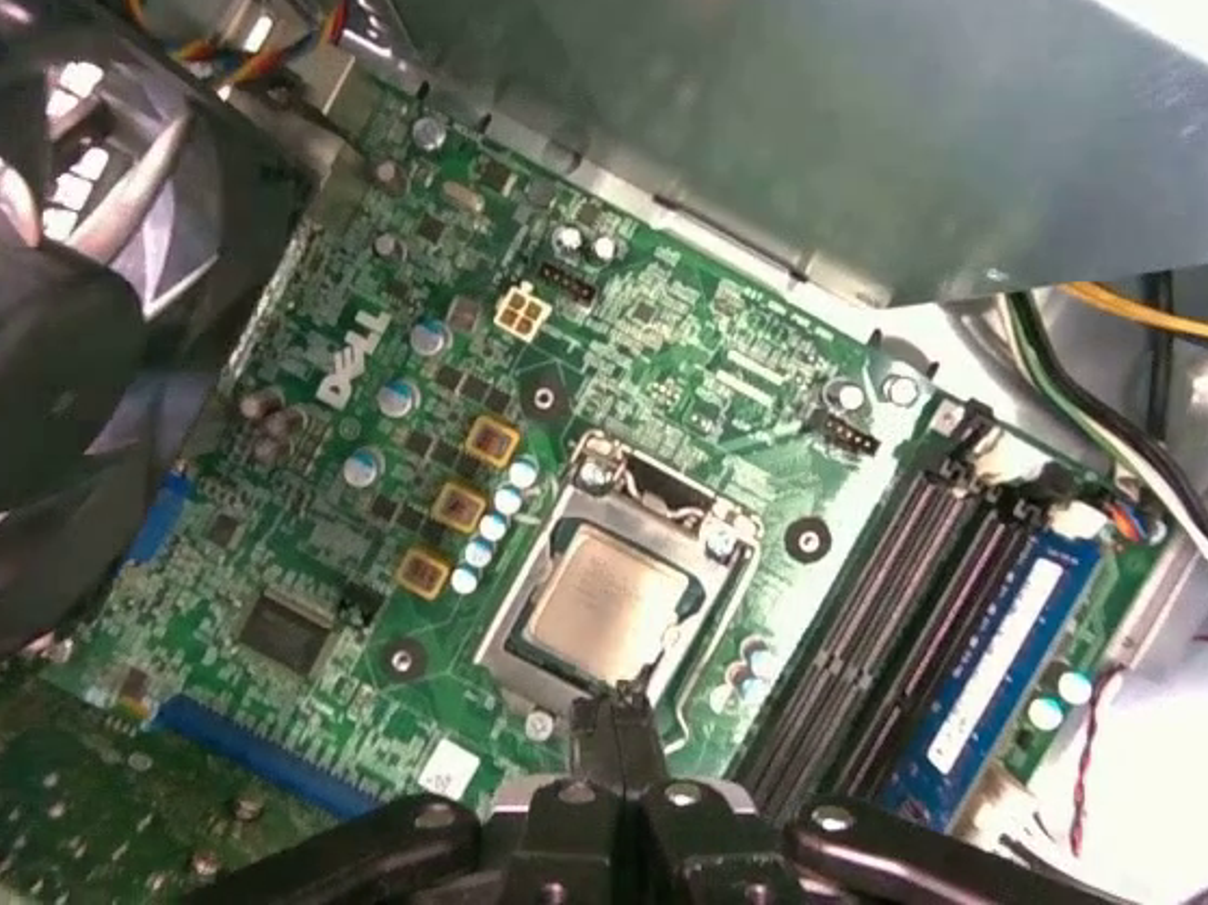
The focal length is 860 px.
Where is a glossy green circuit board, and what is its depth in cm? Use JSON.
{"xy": [661, 351], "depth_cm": 21.3}
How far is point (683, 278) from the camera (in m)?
0.21
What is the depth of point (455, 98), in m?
0.22
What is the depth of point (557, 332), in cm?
21.3
